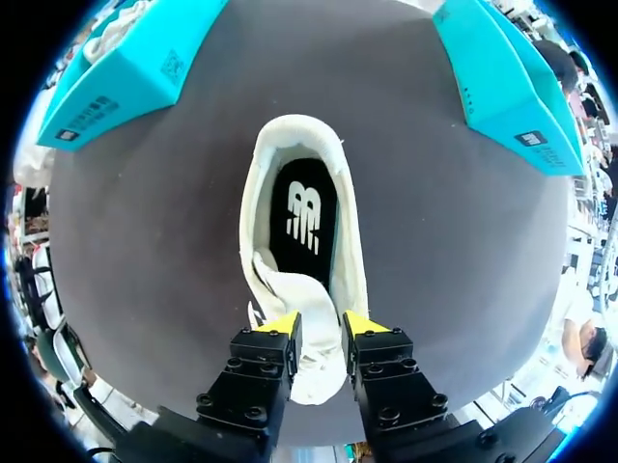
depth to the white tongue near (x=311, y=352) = 13.5 cm
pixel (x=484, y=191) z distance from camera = 22.9 cm
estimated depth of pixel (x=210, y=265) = 20.5 cm
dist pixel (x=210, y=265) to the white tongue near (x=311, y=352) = 14.8 cm
